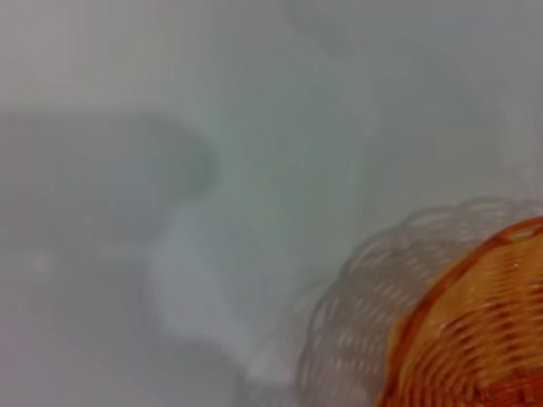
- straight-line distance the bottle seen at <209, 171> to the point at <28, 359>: bottle not found
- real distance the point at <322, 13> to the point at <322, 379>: 16 cm
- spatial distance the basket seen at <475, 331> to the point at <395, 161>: 8 cm
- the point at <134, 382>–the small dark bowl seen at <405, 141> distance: small dark bowl not visible
